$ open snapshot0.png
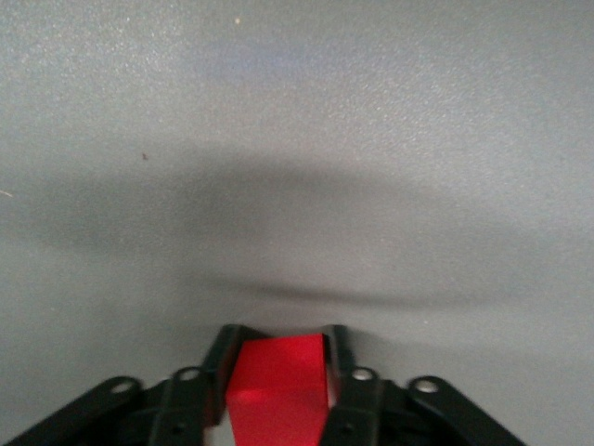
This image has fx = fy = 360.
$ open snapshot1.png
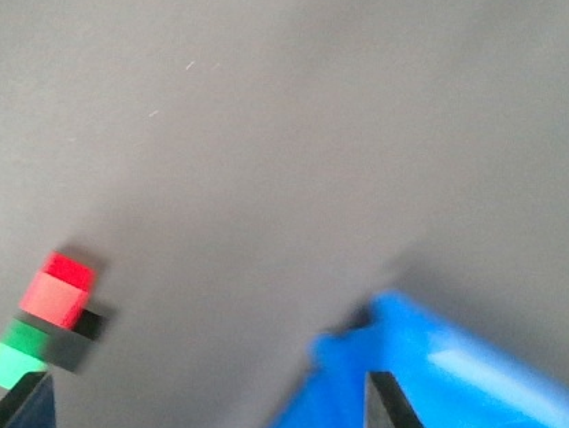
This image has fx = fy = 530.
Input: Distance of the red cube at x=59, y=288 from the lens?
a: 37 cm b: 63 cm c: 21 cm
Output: a
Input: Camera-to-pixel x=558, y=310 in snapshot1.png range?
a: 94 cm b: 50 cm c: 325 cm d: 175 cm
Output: b
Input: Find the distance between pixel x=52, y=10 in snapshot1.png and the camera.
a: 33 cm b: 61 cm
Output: a
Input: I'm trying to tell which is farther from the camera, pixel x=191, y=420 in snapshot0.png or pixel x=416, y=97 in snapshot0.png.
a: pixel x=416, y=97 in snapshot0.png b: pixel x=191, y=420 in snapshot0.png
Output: a
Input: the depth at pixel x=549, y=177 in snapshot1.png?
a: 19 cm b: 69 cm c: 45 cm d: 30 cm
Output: c
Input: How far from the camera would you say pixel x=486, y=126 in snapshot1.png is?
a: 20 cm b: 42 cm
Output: b
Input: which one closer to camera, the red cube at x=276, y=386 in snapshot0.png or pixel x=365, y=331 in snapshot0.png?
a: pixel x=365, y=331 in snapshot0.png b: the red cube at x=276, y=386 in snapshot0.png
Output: b
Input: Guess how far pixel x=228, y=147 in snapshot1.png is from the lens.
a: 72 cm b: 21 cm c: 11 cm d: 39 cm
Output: d
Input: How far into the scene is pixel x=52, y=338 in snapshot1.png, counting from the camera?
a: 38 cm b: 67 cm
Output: a
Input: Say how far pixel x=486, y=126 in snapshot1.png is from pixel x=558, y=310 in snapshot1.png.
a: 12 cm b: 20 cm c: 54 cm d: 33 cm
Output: b
